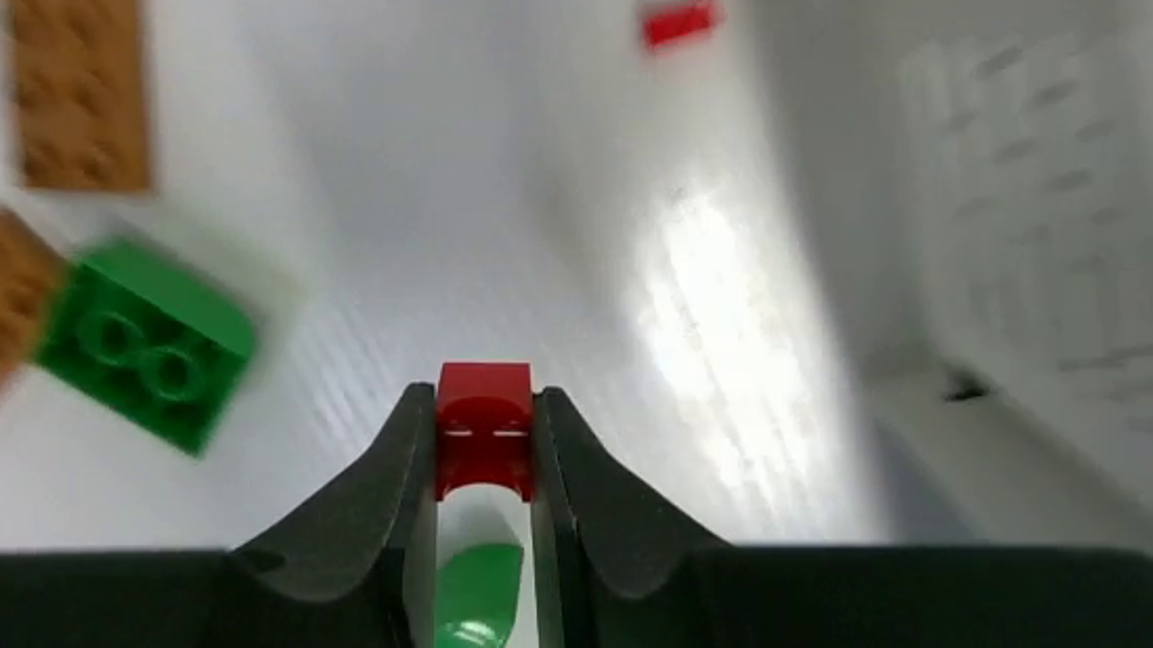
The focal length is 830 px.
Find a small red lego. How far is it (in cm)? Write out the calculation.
Pixel: (485, 422)
Endpoints: (485, 363), (485, 483)
Size in pixels = 483 - 363 = 120 px
True size ~ 2.0 cm
Distance from the camera = focal length * true size / size in pixels = 830 * 2.0 / 120 = 13.8 cm
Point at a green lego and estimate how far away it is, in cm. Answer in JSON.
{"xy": [145, 340], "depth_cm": 19.2}
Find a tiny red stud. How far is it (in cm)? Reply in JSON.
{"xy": [678, 22], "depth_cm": 17.6}
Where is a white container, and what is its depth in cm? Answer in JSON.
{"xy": [1011, 145], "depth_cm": 14.9}
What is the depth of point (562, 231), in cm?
19.6
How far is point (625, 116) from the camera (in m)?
0.188
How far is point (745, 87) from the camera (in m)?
0.184
